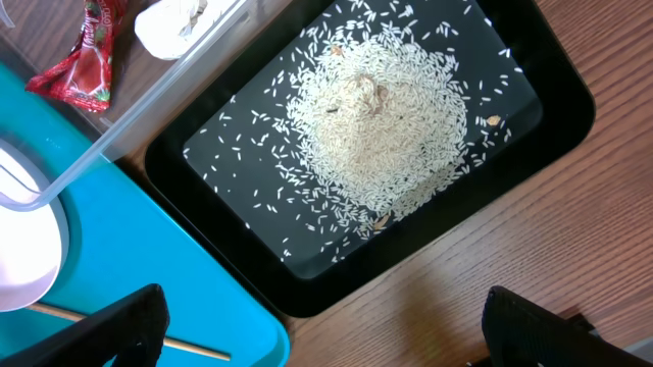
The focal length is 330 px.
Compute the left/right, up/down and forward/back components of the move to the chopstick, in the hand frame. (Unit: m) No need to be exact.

0.29 to the left / 0.19 down / 0.18 forward

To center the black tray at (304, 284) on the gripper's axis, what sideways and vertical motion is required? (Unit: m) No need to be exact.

0.02 to the left / 0.14 down

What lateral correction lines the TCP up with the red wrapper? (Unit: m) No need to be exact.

0.19 to the left

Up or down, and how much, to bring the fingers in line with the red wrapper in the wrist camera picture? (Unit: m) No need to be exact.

0.04 up

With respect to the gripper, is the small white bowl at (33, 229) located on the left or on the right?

left

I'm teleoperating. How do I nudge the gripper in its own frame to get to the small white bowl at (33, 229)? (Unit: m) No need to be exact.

0.27 to the left / 0.10 down / 0.19 forward

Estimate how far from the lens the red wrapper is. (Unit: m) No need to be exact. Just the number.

0.25

